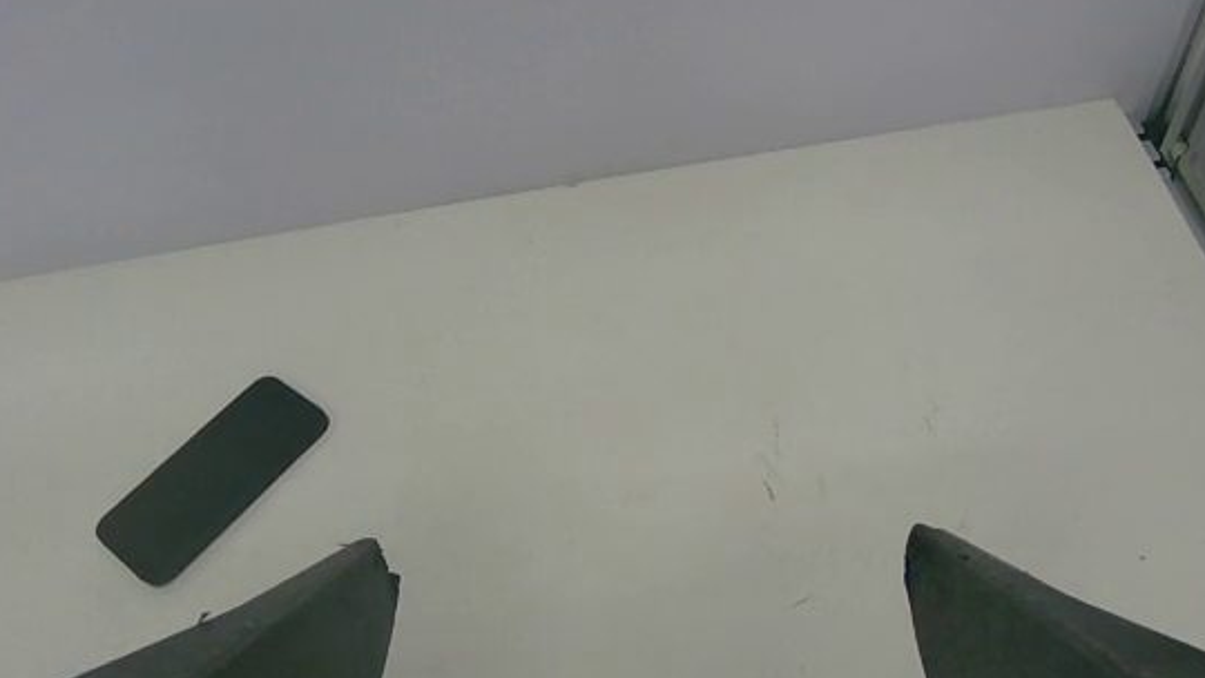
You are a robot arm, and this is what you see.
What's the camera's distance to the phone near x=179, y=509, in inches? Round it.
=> 21
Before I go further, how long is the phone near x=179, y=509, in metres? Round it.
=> 0.15
